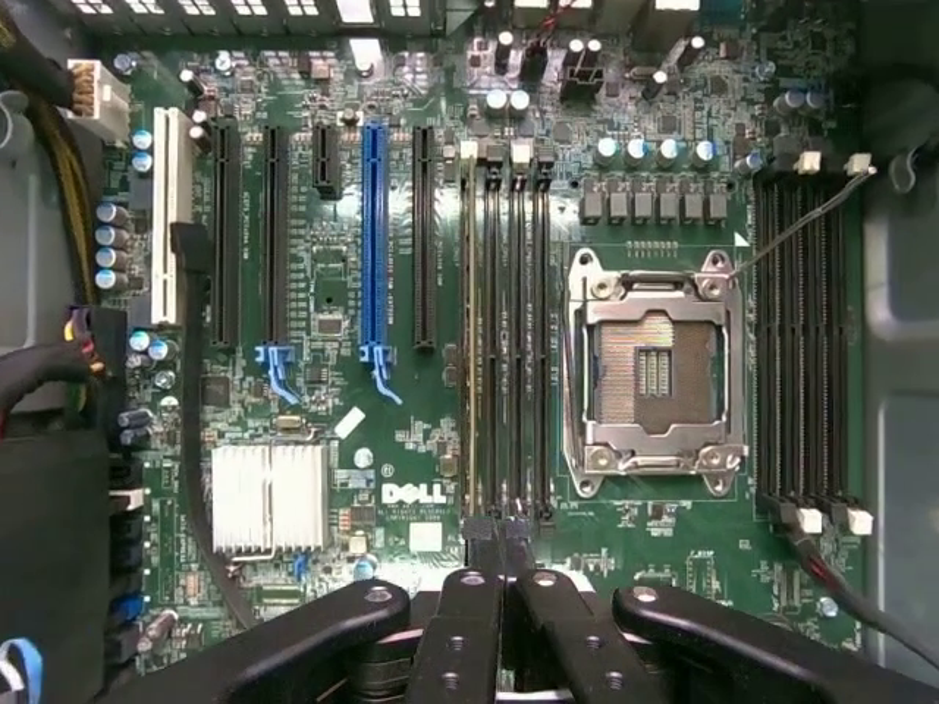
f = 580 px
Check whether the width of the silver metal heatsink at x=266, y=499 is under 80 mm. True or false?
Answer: true
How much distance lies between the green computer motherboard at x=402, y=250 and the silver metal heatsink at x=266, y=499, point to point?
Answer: 116 mm
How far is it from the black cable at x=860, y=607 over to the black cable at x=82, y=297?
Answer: 319 mm
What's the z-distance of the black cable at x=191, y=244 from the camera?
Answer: 222 mm
